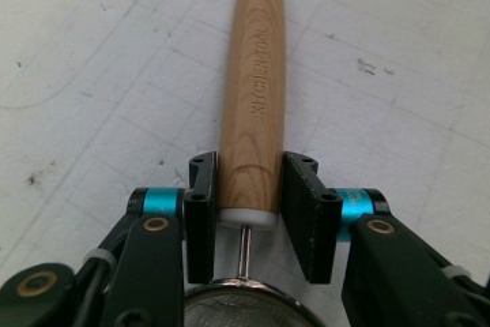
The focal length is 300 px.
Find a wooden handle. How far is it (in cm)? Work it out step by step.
Position in the image: (252, 116)
Endpoints: (225, 103), (284, 107)
Size in pixels = sqrt((284 - 225)**2 + (107 - 103)**2) = 59 px
True size ~ 1.9 cm
Distance from the camera = focal length * true size / size in pixels = 300 * 1.9 / 59 = 9.7 cm
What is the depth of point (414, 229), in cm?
10.6
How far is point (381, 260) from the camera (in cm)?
5.5
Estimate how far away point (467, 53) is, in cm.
12.7
